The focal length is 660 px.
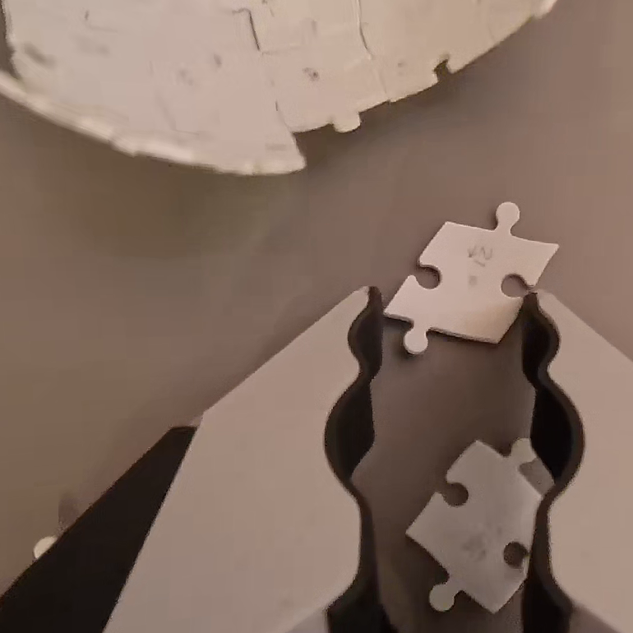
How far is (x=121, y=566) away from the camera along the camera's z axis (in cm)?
7.8

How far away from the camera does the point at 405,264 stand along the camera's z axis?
157 millimetres

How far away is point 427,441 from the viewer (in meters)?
0.15

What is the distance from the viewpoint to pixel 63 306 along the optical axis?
0.18 metres

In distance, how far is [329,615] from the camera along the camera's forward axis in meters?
0.07

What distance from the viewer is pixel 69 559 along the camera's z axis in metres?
0.08

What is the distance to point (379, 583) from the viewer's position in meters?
0.15

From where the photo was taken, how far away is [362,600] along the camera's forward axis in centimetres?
7.1
